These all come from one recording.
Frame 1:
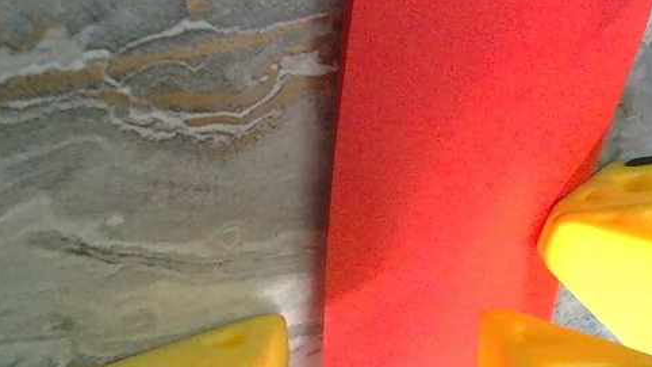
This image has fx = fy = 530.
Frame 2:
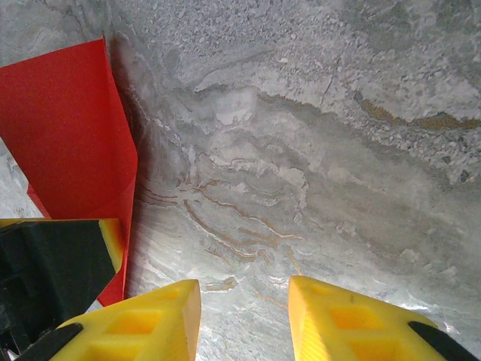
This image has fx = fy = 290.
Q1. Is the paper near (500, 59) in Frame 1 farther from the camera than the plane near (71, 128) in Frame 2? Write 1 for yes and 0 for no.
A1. 0

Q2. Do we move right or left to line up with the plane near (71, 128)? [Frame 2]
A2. Left.

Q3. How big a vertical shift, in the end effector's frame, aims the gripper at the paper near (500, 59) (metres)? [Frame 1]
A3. 0.042 meters up.

